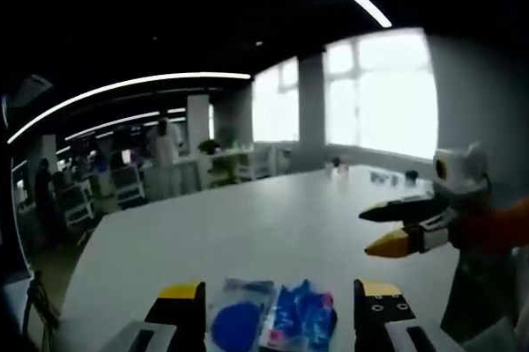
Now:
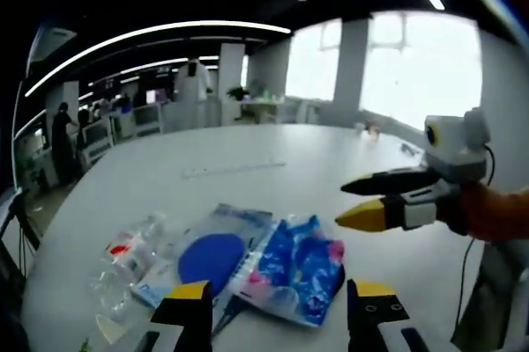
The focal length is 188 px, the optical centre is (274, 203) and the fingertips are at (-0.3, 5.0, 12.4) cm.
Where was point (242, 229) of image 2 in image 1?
[252, 298]
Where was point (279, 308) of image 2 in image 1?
[296, 348]
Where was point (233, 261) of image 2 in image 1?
[253, 324]
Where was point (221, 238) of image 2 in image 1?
[239, 307]
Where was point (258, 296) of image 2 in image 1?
[280, 343]
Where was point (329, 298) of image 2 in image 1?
[328, 334]
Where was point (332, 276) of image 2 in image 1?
[328, 320]
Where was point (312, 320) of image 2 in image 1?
[321, 351]
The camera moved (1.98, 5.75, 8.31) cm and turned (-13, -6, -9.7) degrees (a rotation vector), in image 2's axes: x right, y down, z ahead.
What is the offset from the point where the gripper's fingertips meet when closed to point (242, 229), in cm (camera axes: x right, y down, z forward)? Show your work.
Match in image 1: (252, 298)
Lens distortion: too large to triangulate
Depth ≈ 28.3 cm
Right of the camera ≈ -5.0 cm
Down from the camera ≈ 3.9 cm
Offset = (right, down, depth) − fingertips = (-5.0, 3.9, 28.3) − (-0.3, 5.0, 12.4) = (-4.7, -1.1, 15.9) cm
Between the fingers? no
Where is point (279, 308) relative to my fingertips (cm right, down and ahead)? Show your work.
Match in image 1: (296, 348)
Lens distortion: too large to triangulate
Depth ≈ 15.7 cm
Right of the camera ≈ 0.5 cm
Down from the camera ≈ 9.8 cm
Offset = (right, down, depth) − fingertips = (0.5, 9.8, 15.7) − (-0.3, 5.0, 12.4) = (0.8, 4.8, 3.3) cm
Between the fingers? no
